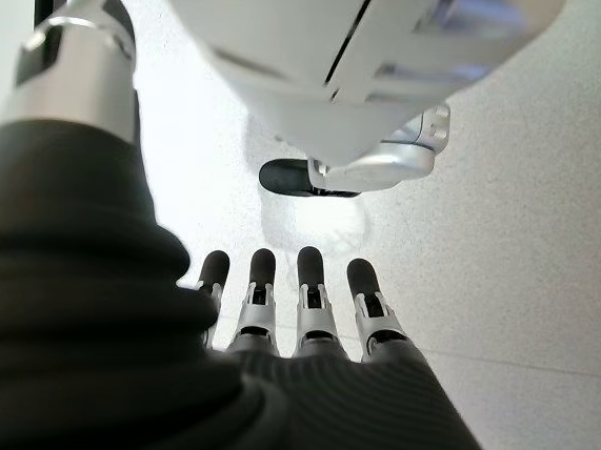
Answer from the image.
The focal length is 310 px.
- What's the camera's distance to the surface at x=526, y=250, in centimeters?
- About 39.6 cm.
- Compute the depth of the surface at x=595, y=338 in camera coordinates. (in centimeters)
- About 42.0 cm.
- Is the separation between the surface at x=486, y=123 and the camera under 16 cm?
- No.
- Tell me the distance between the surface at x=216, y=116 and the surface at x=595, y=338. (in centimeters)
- About 53.7 cm.
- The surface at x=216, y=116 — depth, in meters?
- About 0.348 m.
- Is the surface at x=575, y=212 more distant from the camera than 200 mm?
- Yes.
